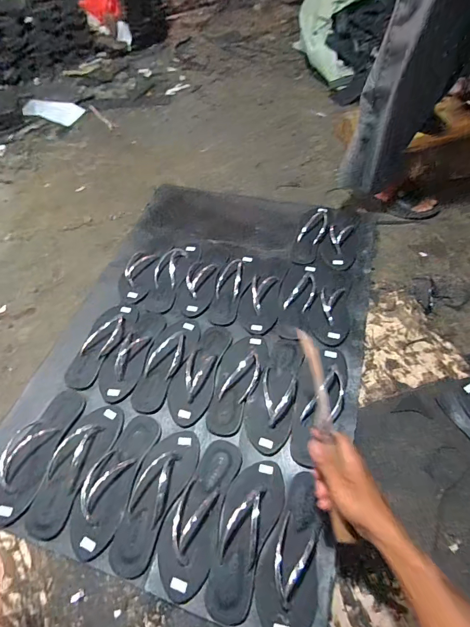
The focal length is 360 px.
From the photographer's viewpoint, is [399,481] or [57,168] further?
[57,168]

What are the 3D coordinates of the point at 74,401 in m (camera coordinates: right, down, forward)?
(-0.340, 0.187, 0.756)

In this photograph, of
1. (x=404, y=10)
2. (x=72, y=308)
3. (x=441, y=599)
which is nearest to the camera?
(x=441, y=599)

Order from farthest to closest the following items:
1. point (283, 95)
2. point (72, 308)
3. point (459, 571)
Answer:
point (283, 95)
point (72, 308)
point (459, 571)

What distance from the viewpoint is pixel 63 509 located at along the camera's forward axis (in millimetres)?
635

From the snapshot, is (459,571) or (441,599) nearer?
(441,599)

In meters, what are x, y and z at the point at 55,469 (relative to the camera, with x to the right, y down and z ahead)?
(-0.335, 0.291, 0.667)

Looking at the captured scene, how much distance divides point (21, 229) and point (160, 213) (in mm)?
437

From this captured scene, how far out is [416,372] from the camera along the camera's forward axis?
74.9cm

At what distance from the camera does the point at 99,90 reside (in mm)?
1582

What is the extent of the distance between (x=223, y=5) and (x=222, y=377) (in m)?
2.26

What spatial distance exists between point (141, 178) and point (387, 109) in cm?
82.1

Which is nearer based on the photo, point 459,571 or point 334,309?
point 459,571

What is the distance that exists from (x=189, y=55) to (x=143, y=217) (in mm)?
1122

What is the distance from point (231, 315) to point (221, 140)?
81.1cm

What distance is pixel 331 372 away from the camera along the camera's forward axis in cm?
72.7

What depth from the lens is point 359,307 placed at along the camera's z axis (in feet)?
2.84

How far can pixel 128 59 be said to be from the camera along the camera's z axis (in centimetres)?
170.6

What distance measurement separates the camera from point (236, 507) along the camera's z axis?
2.029ft

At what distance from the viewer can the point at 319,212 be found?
1035 mm

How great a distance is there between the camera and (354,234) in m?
0.98

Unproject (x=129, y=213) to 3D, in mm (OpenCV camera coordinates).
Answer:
(-335, -317, 1132)

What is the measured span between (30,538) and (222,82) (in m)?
1.71
